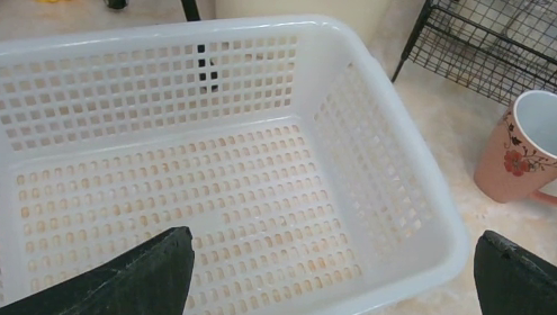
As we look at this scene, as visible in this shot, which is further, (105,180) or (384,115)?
(105,180)

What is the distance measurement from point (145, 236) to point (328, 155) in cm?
18.0

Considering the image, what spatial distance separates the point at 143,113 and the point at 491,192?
34.8cm

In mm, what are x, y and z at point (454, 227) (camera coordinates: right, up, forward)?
(127, -51, 340)

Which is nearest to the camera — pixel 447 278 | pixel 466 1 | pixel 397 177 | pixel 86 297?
pixel 86 297

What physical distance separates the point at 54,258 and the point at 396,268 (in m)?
0.269

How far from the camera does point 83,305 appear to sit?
0.293ft

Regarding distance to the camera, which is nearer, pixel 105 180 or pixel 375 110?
pixel 375 110

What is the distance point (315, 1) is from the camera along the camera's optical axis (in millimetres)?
475

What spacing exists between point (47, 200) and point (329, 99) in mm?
257

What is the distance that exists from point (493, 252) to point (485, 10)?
476mm

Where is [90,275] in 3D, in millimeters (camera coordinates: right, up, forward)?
(-40, -25, 107)

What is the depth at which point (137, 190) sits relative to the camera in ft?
1.425

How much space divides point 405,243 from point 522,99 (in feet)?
0.608

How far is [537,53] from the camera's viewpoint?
0.501m

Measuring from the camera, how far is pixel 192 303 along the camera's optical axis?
0.385 m

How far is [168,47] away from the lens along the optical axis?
0.403 metres

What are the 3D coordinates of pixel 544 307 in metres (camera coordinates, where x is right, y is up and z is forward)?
(0.055, -0.031, 0.094)

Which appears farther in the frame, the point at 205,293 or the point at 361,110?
the point at 361,110

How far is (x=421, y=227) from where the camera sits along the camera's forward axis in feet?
1.197

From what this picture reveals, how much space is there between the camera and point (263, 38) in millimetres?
432

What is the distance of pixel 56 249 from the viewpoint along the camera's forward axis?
39.7 centimetres

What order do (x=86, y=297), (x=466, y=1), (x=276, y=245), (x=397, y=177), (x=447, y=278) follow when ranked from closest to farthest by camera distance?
(x=86, y=297), (x=447, y=278), (x=397, y=177), (x=276, y=245), (x=466, y=1)
